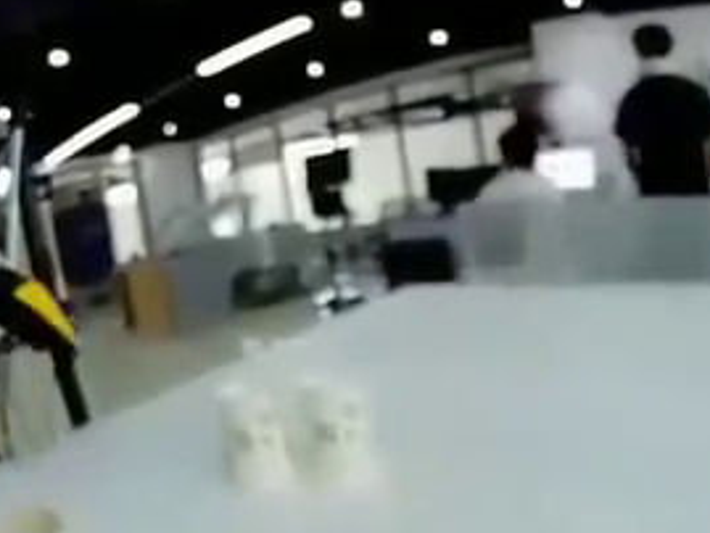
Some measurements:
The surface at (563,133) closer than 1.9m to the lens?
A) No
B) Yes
A
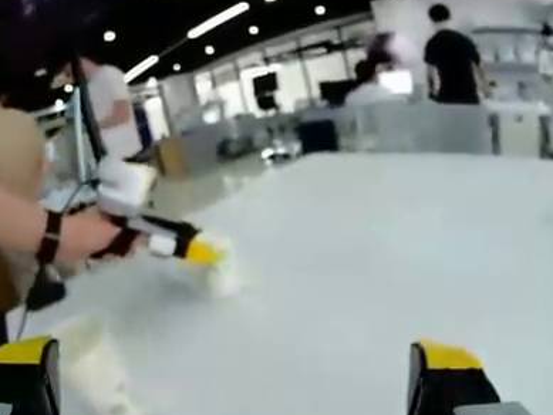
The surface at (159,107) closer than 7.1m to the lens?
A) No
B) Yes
B
